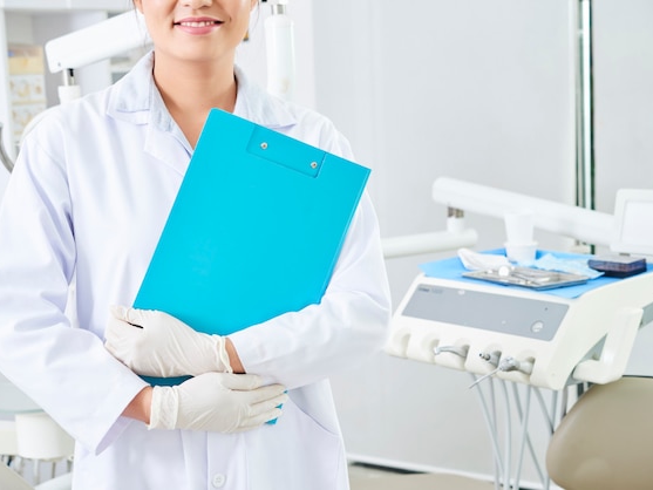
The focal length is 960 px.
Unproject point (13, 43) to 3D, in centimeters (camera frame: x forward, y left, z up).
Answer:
(322, 105, 67)

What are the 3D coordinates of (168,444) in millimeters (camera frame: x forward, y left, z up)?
(1256, 207, -261)

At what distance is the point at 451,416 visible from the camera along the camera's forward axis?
129 inches

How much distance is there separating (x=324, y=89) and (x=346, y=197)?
2.18 meters

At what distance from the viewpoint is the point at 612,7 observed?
2.80 meters

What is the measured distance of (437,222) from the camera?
3232mm

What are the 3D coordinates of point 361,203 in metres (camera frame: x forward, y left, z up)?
(1.32, -0.05, 0.06)

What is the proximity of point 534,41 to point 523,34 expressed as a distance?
42mm

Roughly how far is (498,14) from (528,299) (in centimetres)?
130

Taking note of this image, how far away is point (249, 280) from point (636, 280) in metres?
1.15

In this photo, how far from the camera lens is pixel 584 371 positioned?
1.94m

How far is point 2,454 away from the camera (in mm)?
2579

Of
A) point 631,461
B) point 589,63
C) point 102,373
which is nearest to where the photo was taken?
point 102,373

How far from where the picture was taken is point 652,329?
2.83 metres

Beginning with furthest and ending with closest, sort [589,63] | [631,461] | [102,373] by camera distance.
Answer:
[589,63], [631,461], [102,373]

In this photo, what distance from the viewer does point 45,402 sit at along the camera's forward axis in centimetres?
119

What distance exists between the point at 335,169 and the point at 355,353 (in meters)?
0.24

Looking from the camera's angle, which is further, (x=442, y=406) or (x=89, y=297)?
(x=442, y=406)

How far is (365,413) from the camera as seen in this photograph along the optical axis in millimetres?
3427

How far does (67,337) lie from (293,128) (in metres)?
0.43

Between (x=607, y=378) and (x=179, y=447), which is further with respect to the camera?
(x=607, y=378)

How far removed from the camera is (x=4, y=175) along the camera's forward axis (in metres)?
3.28
